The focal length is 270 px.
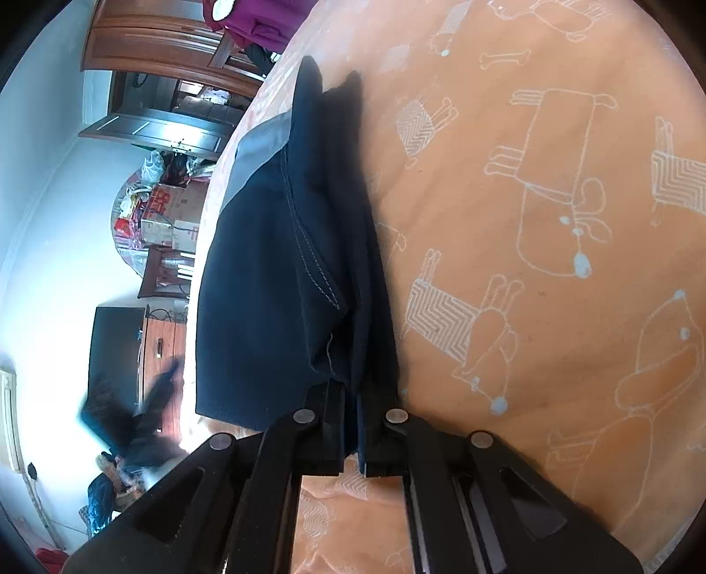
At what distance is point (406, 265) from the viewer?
88 millimetres

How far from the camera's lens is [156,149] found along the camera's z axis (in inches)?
63.22

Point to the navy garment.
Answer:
(274, 274)

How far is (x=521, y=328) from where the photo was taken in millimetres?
53

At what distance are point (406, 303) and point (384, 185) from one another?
1.98 inches

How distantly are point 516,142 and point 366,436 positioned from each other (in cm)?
9.3

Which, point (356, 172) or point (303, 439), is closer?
point (303, 439)

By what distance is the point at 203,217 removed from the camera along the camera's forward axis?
0.954 m

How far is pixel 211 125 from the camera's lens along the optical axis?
214.8 cm

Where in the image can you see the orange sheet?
(551, 264)

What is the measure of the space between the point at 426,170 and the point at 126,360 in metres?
1.998

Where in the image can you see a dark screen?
[115,348]

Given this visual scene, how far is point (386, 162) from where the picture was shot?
10.4 centimetres

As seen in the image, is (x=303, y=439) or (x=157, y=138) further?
(x=157, y=138)

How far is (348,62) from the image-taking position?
0.521 ft

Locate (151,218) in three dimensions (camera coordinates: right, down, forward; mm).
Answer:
(-1389, -542, 1464)

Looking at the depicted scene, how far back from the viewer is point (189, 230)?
1.569 meters

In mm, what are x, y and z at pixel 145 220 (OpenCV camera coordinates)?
(-1439, -529, 1449)

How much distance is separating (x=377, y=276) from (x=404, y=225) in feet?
0.070

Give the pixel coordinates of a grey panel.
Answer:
(260,149)

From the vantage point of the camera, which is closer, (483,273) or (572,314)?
(572,314)
